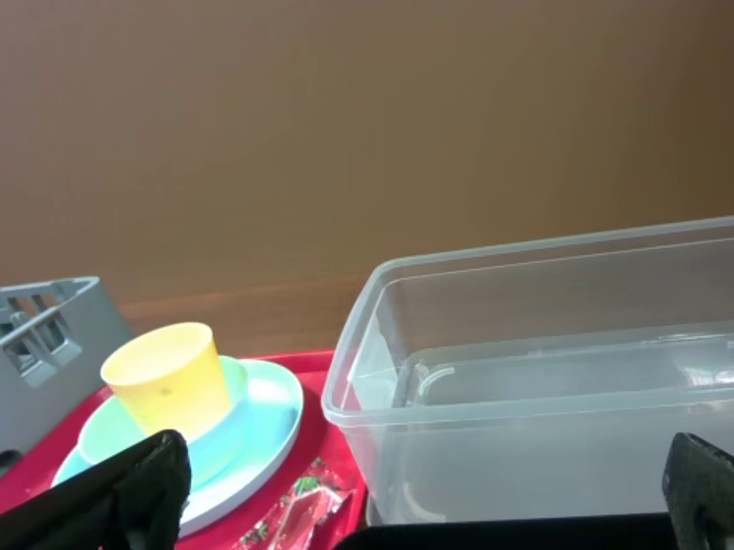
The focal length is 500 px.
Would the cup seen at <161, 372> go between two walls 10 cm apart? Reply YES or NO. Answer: YES
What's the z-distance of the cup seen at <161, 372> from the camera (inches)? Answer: The depth is 13.1 in.
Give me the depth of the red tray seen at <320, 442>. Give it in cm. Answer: 37.1 cm from the camera.
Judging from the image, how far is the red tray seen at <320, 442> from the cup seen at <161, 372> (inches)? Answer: It comes to 4.8 in.
